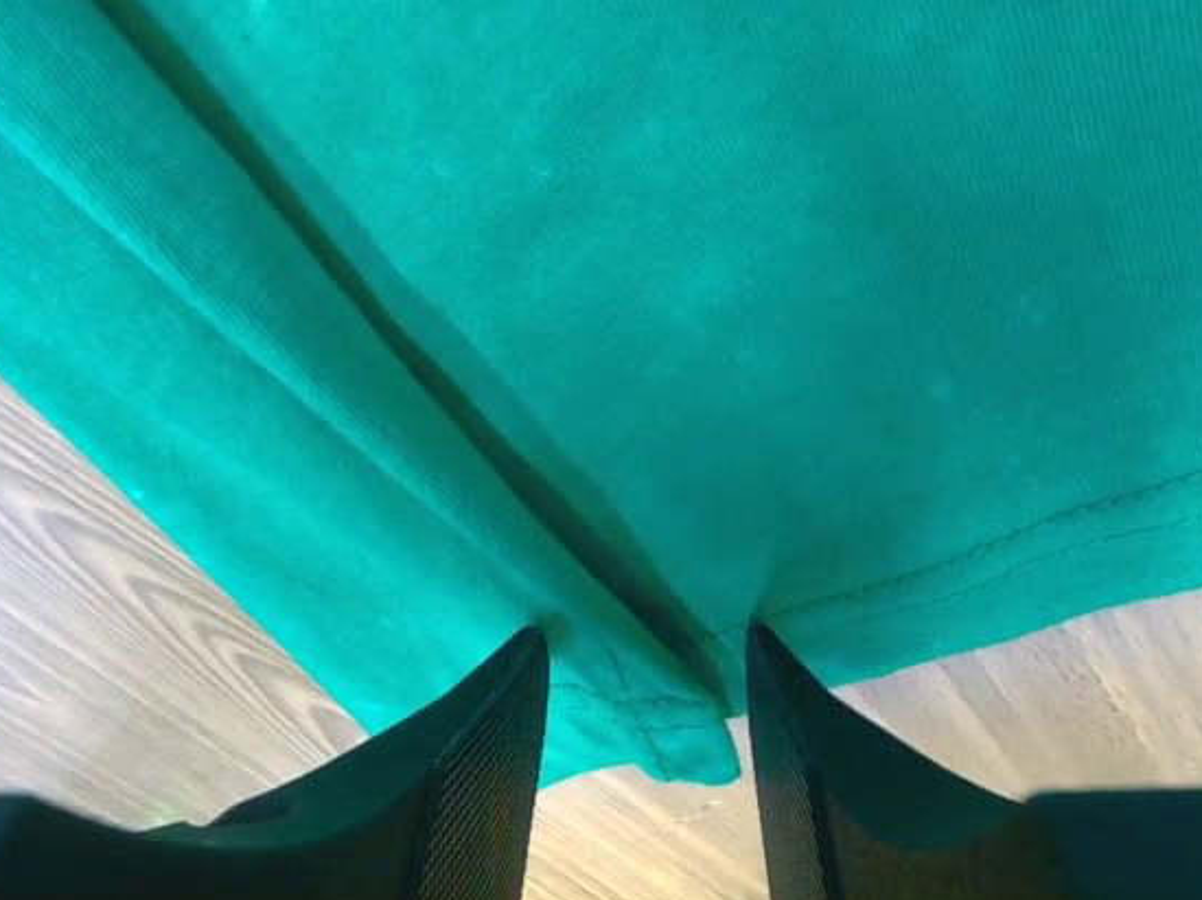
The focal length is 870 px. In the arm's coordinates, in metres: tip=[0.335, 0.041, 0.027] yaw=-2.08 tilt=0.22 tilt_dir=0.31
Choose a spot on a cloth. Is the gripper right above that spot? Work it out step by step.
Cloth: at (900, 333)
Going straight down, the gripper lands at: (645, 638)
Error right in the picture ≈ 0.034 m
Error up in the picture ≈ 0.059 m
Picture right, in the arm's axes = (cos(yaw), sin(yaw)) = (cos(-2.08), sin(-2.08)) = (-0.487, -0.873)
Picture up, in the arm's axes = (-sin(yaw), cos(yaw)) = (0.873, -0.487)
Move = error right × picture right + error up × picture up = 0.034 × (-0.487, -0.873) + 0.059 × (0.873, -0.487) = (0.035, -0.058) m
Target = tip + move = (0.335, 0.041) + (0.035, -0.058) = (0.370, -0.017) m
Length of the move = √(0.035² + (-0.058)²) = 0.068 m
Lined up (within 0.02 m)? 0.068 ≥ 0.02, so no
